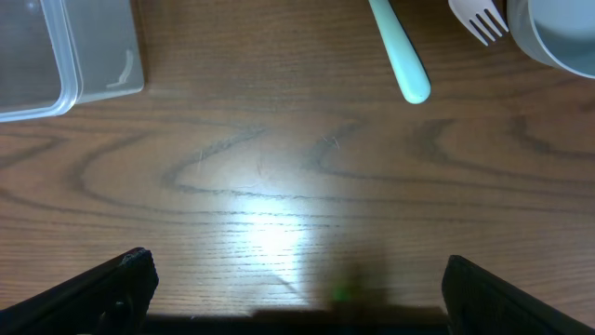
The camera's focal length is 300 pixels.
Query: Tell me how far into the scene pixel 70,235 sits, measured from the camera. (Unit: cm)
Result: 31.0 centimeters.
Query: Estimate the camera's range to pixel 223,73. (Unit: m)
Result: 0.255 meters.
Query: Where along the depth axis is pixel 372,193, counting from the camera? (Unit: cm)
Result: 27.2 centimeters.
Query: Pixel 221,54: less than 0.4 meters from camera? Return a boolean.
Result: True
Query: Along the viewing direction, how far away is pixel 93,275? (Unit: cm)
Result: 7.4 centimeters.
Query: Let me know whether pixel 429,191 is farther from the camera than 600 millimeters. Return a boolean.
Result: False
